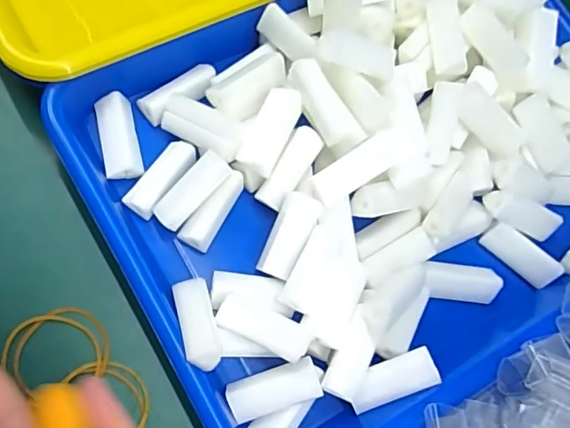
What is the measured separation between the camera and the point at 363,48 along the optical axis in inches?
11.63

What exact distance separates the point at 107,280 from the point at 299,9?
201 millimetres

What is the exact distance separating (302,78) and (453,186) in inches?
4.29

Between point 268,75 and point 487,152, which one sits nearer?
point 268,75

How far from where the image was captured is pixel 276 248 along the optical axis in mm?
274

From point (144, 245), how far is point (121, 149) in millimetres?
54

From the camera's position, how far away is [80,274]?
260 millimetres

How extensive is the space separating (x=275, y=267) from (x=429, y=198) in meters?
0.101

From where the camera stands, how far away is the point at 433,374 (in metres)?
0.261

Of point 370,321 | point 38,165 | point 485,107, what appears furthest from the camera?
point 485,107

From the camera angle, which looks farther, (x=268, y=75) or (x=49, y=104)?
(x=268, y=75)

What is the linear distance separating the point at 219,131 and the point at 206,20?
65 millimetres

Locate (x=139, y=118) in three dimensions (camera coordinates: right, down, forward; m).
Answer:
(-0.084, -0.054, 0.294)

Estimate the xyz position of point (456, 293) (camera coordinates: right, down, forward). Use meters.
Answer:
(0.096, 0.047, 0.308)

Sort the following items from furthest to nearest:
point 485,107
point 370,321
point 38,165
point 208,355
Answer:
point 485,107, point 38,165, point 370,321, point 208,355

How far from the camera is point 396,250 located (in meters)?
0.291

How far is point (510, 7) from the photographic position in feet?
1.099

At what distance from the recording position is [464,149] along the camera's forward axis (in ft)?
1.097

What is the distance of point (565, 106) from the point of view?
13.74 inches

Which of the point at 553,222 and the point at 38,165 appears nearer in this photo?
the point at 38,165

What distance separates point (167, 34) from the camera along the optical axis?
0.929 ft

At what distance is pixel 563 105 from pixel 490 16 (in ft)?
0.235

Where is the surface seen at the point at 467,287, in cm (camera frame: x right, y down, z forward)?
(10.2, 4.3, 30.6)
